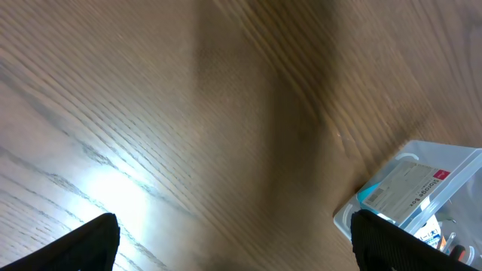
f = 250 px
How distant is the container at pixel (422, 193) from the gripper fingertips in cm? A rough figure will do. Tell me briefly.
Distance from the fingertips to the container: 26 centimetres.
